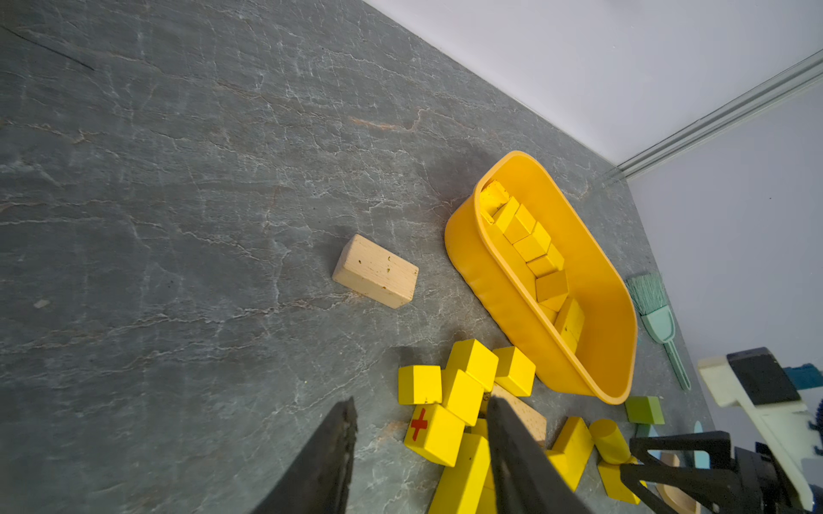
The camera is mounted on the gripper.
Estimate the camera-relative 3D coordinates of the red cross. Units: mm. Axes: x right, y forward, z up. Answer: (3, 215, -119)
